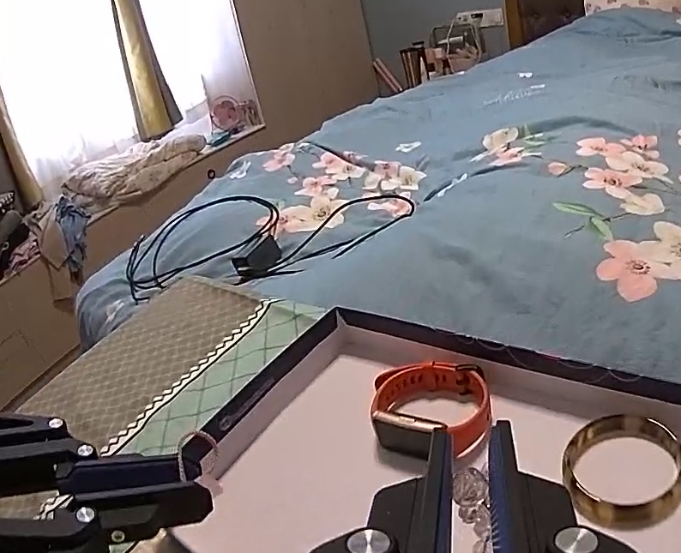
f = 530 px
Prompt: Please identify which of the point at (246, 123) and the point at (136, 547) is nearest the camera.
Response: The point at (136, 547), I think.

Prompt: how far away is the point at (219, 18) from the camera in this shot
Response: The depth is 232.3 cm.

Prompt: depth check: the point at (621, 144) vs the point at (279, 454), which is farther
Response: The point at (621, 144), it's more distant.

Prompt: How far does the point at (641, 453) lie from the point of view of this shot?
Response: The point at (641, 453) sits about 21.6 cm away.

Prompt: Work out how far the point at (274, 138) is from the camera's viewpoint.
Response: The depth is 255.8 cm.

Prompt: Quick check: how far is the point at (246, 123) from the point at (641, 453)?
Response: Approximately 256.3 cm.

